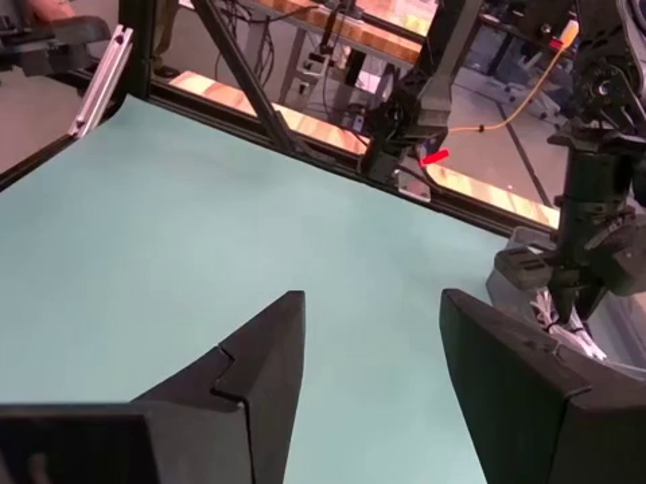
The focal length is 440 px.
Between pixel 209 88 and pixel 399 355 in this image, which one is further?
pixel 209 88

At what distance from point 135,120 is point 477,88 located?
4550 mm

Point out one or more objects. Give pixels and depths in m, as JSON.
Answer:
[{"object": "box", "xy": [627, 338], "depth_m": 0.476}]

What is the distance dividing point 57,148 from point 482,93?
466.8 centimetres

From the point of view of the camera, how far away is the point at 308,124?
0.716 meters

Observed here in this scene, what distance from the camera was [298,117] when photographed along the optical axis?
0.726m

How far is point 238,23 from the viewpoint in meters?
1.536

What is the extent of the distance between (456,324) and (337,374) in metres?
0.306

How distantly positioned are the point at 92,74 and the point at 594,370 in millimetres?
695

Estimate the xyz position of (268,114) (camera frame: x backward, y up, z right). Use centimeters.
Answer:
(-60.1, 17.3, -7.3)

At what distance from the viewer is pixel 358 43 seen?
4.881 ft

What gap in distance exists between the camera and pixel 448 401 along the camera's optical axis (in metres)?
0.398

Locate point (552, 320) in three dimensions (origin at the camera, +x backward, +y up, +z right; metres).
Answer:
(-0.427, -0.078, 0.228)

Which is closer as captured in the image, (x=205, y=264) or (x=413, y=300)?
(x=205, y=264)

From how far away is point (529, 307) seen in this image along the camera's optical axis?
1.499 feet

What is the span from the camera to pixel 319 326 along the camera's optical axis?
0.419 m

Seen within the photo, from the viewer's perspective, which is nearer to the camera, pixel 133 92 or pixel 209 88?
pixel 133 92

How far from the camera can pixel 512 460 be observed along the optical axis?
0.239 feet
